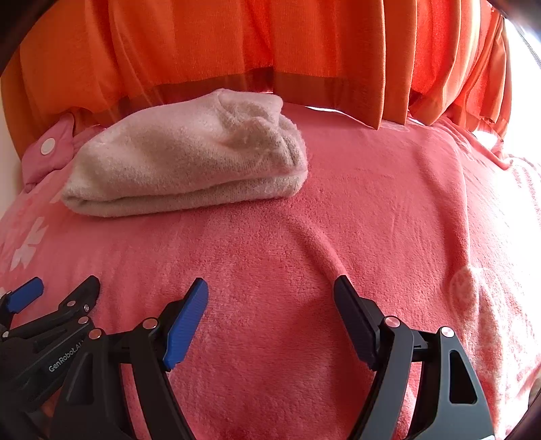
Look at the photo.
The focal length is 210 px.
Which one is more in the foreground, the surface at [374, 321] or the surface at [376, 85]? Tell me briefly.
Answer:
The surface at [374, 321] is nearer.
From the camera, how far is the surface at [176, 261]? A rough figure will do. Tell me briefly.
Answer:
The camera is 0.15 m from the surface at [176, 261].
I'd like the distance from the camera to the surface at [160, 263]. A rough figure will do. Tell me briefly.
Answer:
About 0.15 m from the camera.
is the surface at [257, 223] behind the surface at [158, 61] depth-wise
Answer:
no
